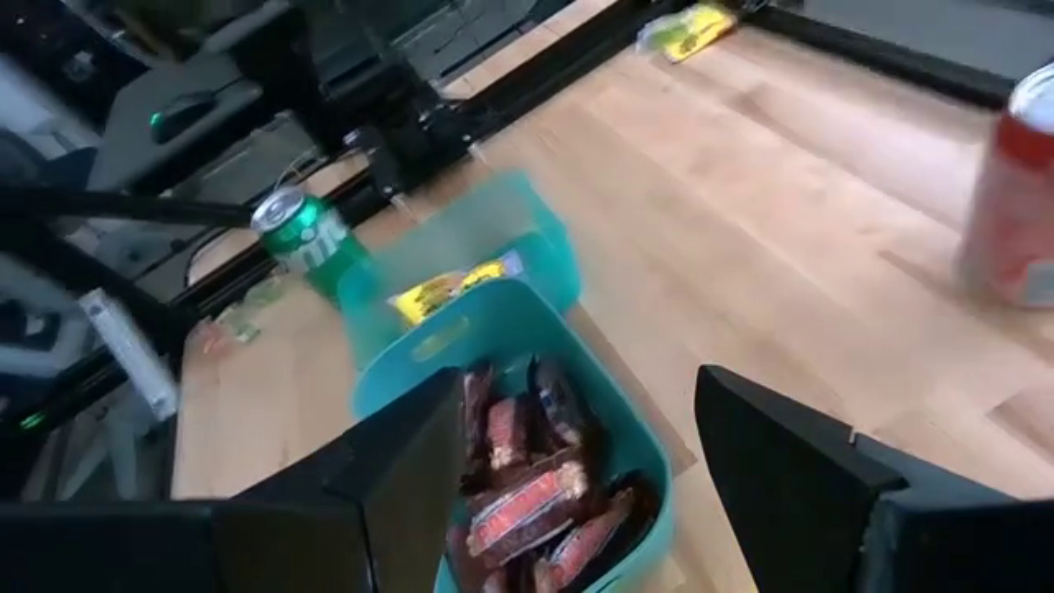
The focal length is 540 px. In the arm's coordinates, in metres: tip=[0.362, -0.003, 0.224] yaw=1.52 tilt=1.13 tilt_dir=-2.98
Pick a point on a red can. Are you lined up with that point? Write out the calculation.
Red can: at (1008, 241)
Spot straight below the gripper: below the image
Gap right in the image ≈ 0.172 m
Gap up in the image ≈ 0.142 m
Image right, in the arm's axes = (cos(yaw), sin(yaw)) = (cos(1.52), sin(1.52)) = (0.051, 0.999)
Image up, in the arm's axes = (-sin(yaw), cos(yaw)) = (-0.999, 0.051)
Move = gap right · image right + gap up · image up = 0.172 · (0.051, 0.999) + 0.142 · (-0.999, 0.051) = (-0.133, 0.179) m
Target = tip + move = (0.362, -0.003) + (-0.133, 0.179) = (0.229, 0.176) m
Distance to move = √((-0.133)² + 0.179²) = 0.223 m
Lined up (within 0.02 m)? 0.223 ≥ 0.02, so no
